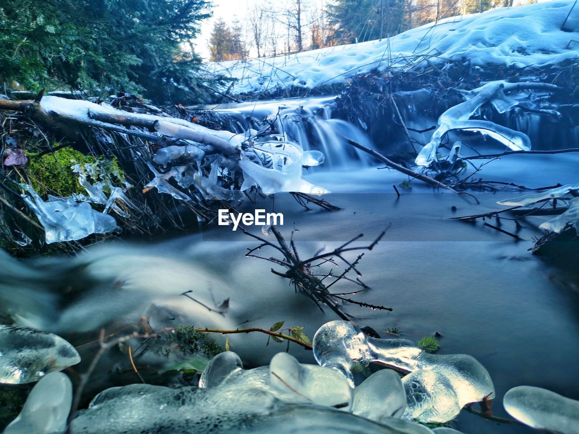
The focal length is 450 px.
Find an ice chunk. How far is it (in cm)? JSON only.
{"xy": [409, 359], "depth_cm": 52.0}
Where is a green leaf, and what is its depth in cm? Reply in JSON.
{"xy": [190, 365], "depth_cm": 51.0}
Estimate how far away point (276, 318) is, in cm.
58.0
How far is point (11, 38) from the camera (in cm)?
65.8
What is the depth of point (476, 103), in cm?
74.6
